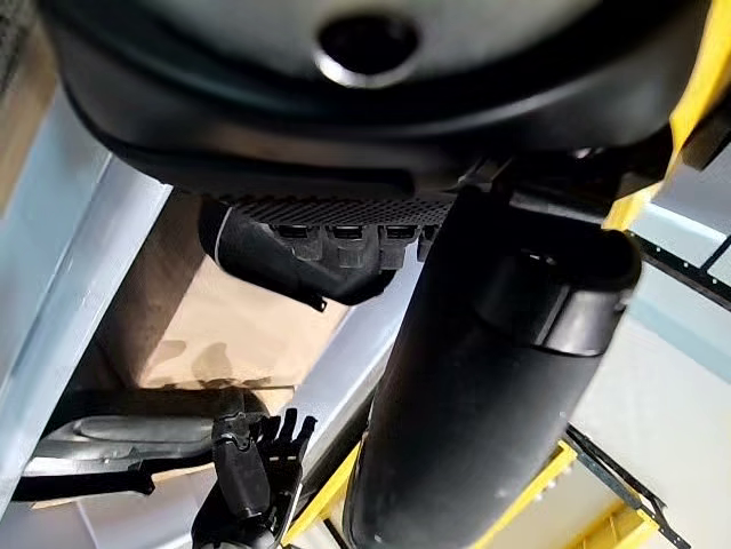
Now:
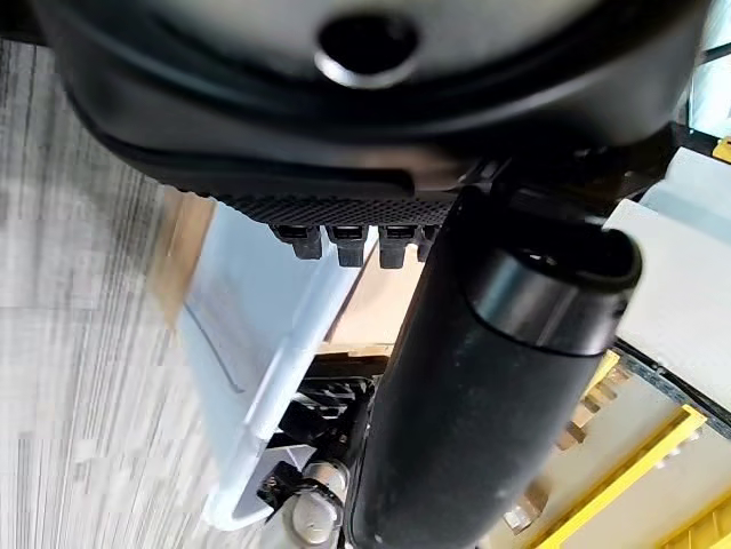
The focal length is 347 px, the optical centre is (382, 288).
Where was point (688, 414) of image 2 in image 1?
[561, 449]
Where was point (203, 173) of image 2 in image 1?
on the gripper
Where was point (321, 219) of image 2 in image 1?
on the gripper
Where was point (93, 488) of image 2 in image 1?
out of view
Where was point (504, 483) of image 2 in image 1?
on the gripper
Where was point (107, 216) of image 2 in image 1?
out of view
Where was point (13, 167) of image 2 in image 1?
out of view
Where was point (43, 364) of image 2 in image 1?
out of view
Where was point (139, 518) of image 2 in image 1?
out of view
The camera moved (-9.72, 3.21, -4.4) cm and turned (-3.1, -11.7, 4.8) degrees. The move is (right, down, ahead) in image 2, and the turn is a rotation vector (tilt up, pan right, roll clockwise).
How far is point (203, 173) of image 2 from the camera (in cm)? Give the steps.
In image 1: it moves with the camera, so can't triangulate
Depth ≈ 5.7 cm
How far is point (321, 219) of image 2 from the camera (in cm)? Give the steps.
In image 1: it moves with the camera, so can't triangulate
Depth ≈ 9.4 cm
